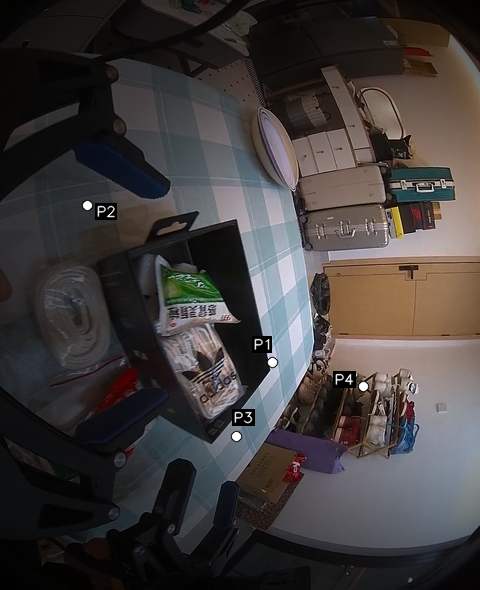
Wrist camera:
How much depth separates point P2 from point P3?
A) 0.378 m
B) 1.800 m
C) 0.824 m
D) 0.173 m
D)
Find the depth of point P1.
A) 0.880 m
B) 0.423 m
B)
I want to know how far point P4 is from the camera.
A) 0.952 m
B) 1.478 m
B)
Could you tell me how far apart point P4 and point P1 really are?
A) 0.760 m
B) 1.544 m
B)
